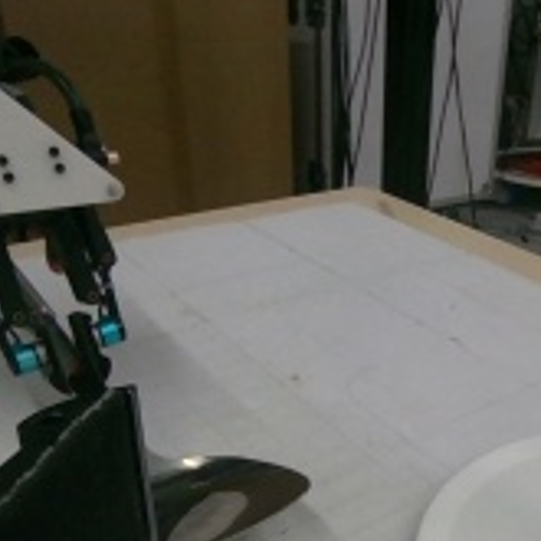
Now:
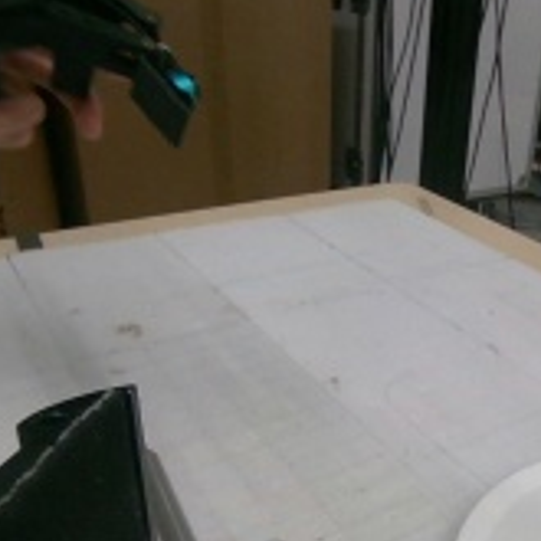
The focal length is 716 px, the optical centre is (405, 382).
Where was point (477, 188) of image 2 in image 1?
[439, 197]
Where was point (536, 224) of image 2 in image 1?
[500, 230]
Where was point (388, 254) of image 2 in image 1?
[348, 254]
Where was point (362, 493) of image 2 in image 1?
[325, 486]
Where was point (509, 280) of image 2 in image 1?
[470, 275]
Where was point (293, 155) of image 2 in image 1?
[255, 169]
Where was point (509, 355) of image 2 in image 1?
[472, 346]
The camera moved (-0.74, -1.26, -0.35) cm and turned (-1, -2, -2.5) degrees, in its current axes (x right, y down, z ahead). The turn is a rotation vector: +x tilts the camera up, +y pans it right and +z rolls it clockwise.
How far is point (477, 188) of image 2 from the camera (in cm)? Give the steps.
In image 1: (439, 197)
Lens distortion: small
Without the rotation = (439, 197) rotated by (1, 2, 2.5) degrees = (473, 185)
Disparity in x = 473 - 477 = -4 px, too small to triangulate
Depth: about 274.1 cm
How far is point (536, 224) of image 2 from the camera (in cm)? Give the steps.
In image 1: (500, 230)
Lens distortion: small
Without the rotation = (500, 230) rotated by (1, 2, 2.5) degrees = (533, 221)
Disparity in x = 533 - 536 = -3 px, too small to triangulate
Depth: about 276.6 cm
